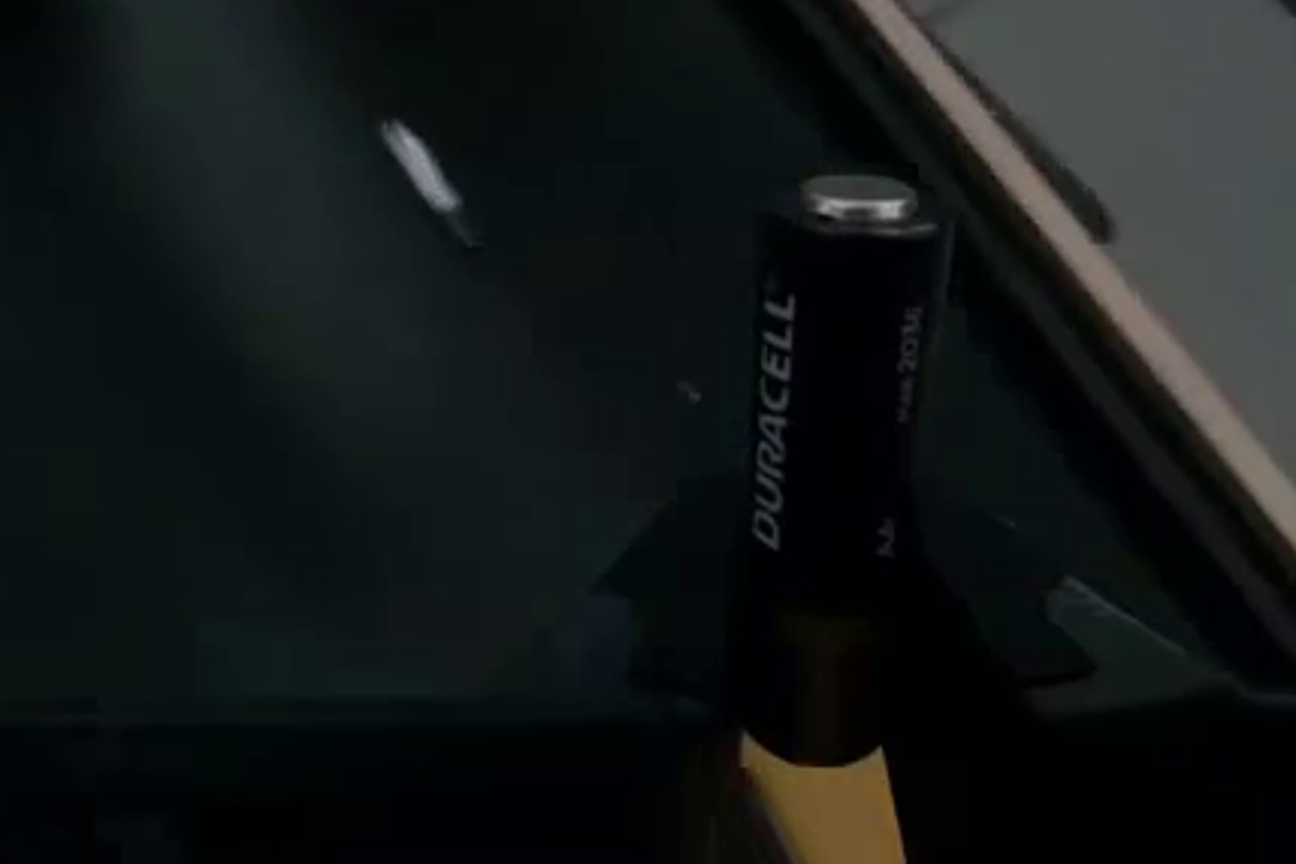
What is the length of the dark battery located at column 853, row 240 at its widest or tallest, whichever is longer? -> Best guess, 4.8 cm.
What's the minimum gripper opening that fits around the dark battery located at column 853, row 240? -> I'd estimate 1.3 cm.
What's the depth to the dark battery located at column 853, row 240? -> I'd say 7.0 cm.
